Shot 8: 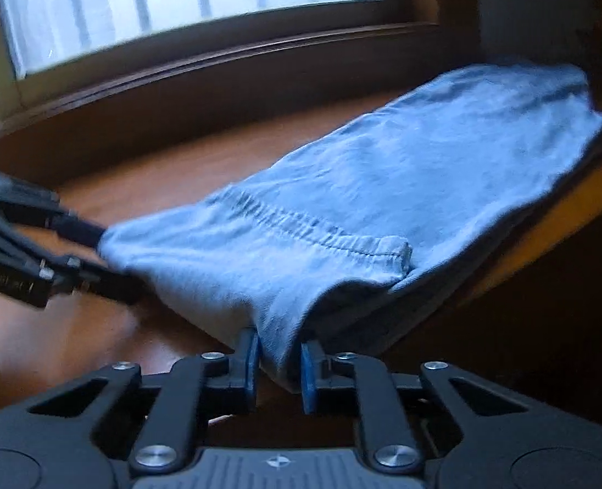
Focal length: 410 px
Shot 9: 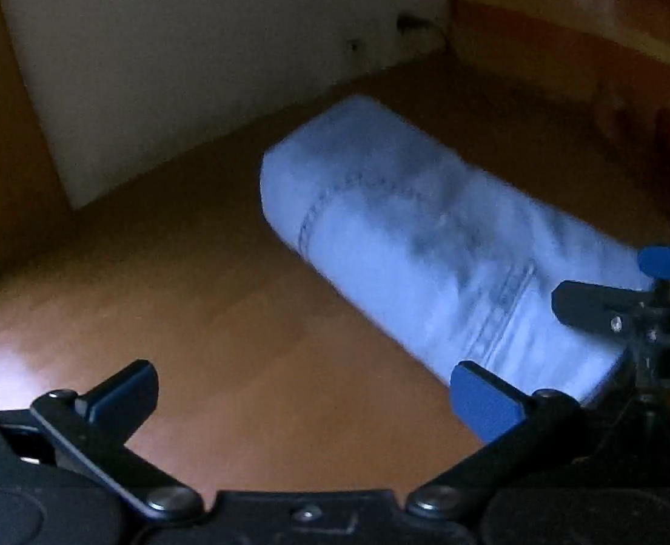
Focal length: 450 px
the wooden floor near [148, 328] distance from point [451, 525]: 25.2 cm.
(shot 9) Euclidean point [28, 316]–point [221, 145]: 24.9 cm.
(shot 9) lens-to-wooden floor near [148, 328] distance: 27.0 cm.
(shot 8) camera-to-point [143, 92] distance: 41.0 cm.
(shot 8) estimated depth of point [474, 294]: 20.6 cm.
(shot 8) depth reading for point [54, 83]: 44.3 cm.
